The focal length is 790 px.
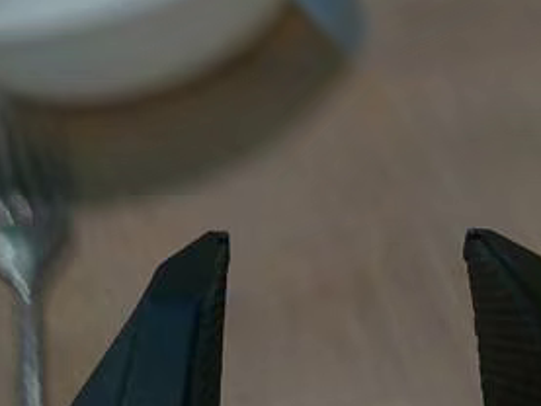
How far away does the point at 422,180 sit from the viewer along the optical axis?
0.653 ft

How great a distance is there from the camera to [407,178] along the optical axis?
20.0 centimetres

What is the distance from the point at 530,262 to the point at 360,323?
80 millimetres

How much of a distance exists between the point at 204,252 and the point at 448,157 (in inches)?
4.82

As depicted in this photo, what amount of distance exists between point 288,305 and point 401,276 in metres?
0.026

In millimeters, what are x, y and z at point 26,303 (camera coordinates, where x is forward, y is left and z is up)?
(193, 59, -24)

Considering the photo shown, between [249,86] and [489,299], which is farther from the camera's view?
[249,86]

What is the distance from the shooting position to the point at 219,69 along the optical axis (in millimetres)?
247

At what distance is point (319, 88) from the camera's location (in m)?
0.233

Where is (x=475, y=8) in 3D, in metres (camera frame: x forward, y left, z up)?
(0.249, -0.065, 0.062)

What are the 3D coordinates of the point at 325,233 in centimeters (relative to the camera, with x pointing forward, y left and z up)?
(19.2, -1.3, -0.7)

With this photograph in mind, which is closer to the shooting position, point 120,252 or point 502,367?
point 502,367

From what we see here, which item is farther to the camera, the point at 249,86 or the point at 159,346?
the point at 249,86

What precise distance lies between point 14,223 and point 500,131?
0.432 feet

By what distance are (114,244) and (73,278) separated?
0.044 feet

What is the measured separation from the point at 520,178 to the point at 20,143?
14.5 cm

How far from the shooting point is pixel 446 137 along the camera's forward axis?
0.684 ft

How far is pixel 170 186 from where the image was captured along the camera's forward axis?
0.705 feet

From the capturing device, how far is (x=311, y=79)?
0.237 m

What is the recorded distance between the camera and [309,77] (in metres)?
0.238

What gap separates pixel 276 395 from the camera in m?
0.163
